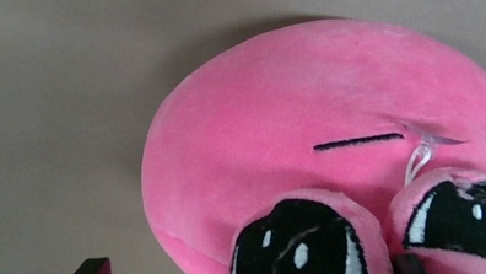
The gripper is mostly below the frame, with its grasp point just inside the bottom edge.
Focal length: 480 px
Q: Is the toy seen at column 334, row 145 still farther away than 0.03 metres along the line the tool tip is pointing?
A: No
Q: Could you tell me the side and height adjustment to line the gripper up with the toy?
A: 0.030 metres right, then 0.038 metres up
